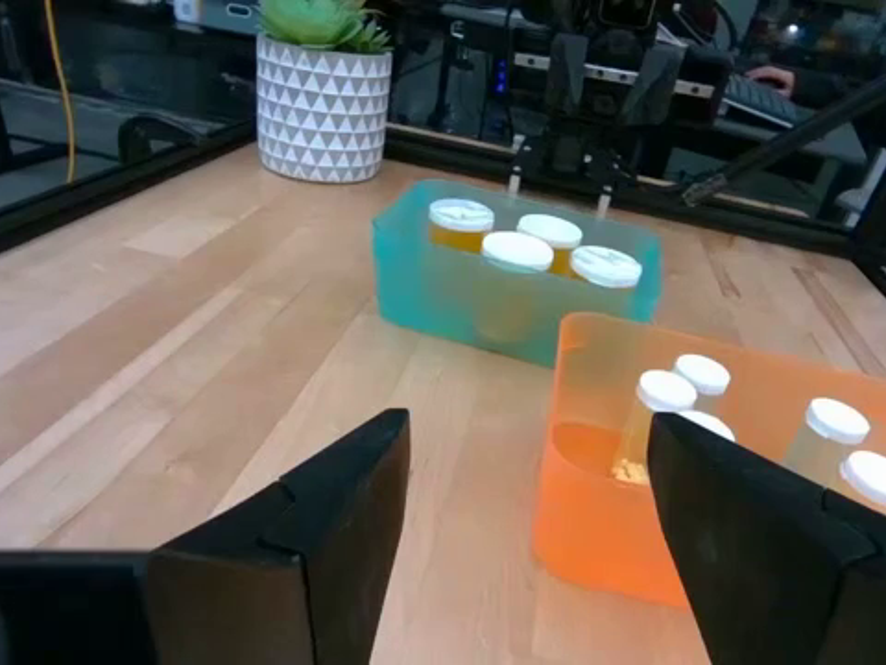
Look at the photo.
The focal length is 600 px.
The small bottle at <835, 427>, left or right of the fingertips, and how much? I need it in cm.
15.2 centimetres to the right

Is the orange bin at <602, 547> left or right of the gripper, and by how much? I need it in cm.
3.9 centimetres to the right

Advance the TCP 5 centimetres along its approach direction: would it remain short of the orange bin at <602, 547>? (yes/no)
yes

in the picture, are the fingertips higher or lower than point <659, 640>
higher

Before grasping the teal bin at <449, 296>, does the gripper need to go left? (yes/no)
yes

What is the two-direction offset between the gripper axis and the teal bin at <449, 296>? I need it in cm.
2.9 centimetres to the left and 4.9 centimetres down

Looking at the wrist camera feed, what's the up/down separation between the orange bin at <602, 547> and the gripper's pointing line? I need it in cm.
10.2 centimetres down

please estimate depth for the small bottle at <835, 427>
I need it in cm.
27.0 centimetres

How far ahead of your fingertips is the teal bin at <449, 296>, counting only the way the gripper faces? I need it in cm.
26.8 centimetres

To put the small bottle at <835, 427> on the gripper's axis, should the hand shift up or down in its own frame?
down

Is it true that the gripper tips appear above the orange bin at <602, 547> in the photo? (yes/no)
yes

